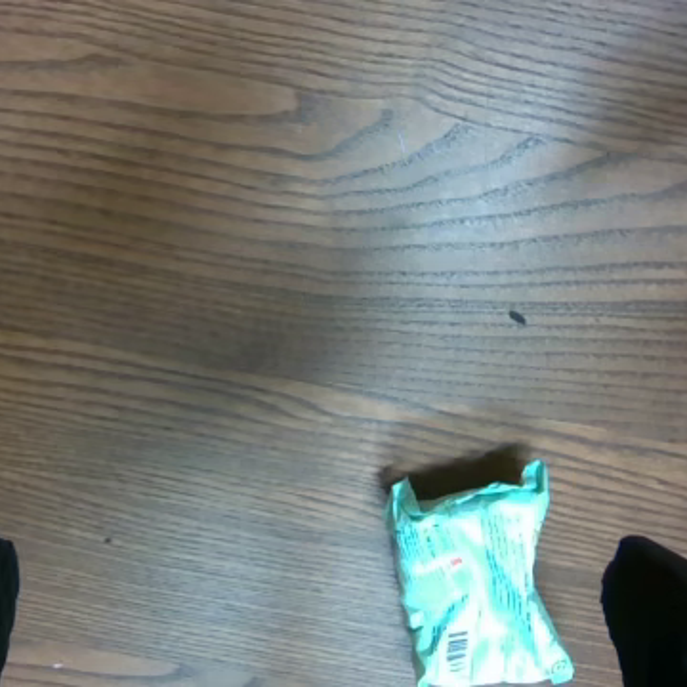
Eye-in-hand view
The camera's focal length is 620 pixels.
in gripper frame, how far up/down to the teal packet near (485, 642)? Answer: Down 175 millimetres
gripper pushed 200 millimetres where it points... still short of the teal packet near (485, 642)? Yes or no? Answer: No
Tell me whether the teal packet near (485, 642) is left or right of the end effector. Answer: right
